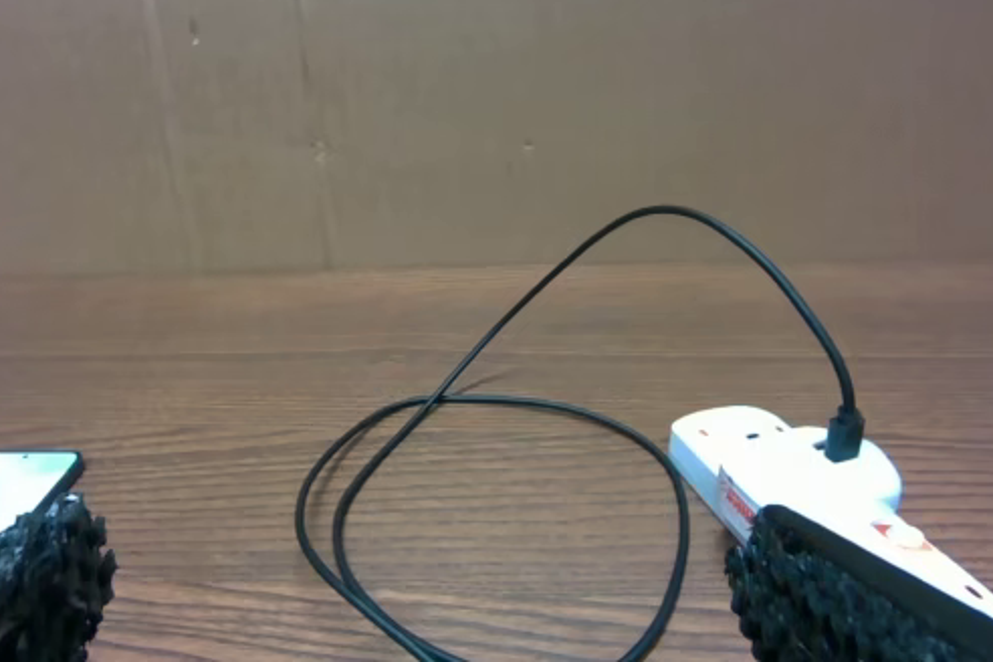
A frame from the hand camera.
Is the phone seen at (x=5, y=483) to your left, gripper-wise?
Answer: Yes.
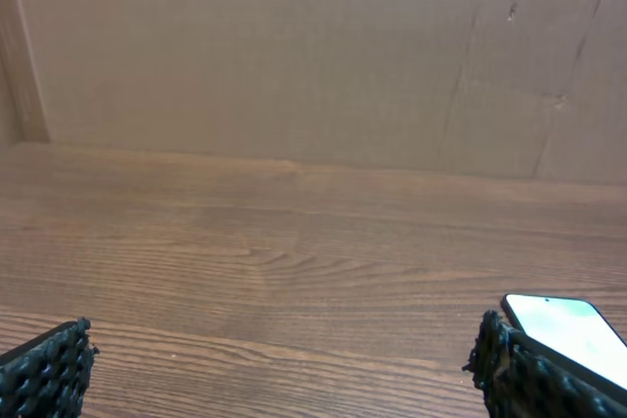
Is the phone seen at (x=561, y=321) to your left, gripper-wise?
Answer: No.
